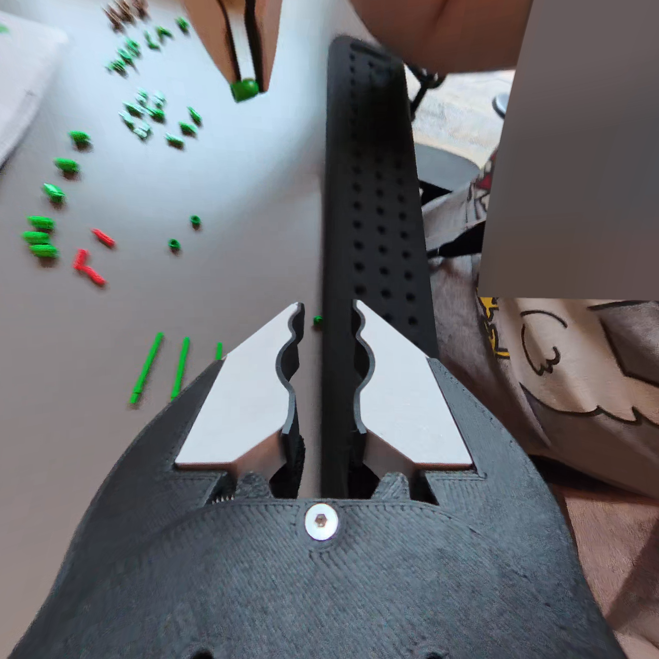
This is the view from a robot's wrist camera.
distance camera the spot at pixel (323, 105) -> That's 311 millimetres.
Along the viewing direction, how far away is the spot at pixel (440, 287)? -> Somewhere near 278 millimetres.
What's the distance to the spot at pixel (316, 129) from the camera position? -> 296 millimetres from the camera.
Guess how far the spot at pixel (373, 461) is from the lens. -> Approximately 72 millimetres.
How far is the spot at pixel (447, 441) from where the picture was taken? -> I'd say 68 millimetres.
